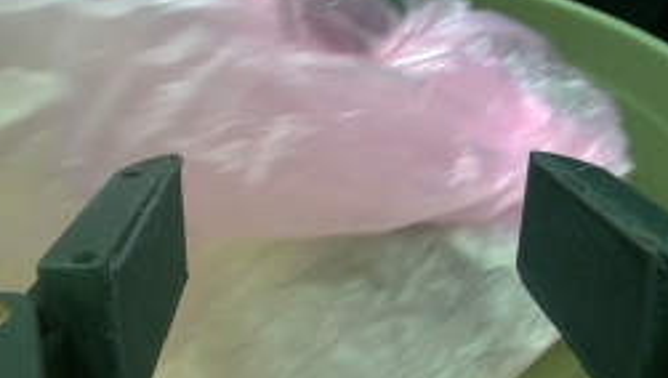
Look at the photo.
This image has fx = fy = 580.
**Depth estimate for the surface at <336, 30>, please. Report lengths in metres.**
0.178 metres

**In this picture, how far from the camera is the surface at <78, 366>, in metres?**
0.070 metres

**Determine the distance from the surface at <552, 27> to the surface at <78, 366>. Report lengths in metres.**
0.307 metres

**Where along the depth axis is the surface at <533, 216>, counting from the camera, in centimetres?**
10.5 centimetres

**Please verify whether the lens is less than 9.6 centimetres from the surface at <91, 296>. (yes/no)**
Yes

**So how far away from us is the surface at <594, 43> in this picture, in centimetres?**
30.9 centimetres

